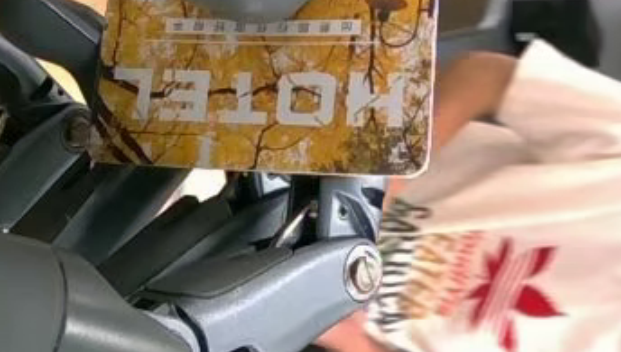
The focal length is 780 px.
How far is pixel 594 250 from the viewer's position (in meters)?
0.841

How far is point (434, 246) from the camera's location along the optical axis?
94.1 centimetres

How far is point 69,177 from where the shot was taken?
152 millimetres

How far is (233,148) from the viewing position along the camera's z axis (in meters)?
0.129

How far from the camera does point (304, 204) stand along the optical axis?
0.146 metres

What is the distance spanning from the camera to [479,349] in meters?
0.921

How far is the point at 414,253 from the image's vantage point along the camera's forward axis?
955 mm

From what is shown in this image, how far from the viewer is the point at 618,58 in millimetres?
2908

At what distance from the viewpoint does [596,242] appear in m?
0.839
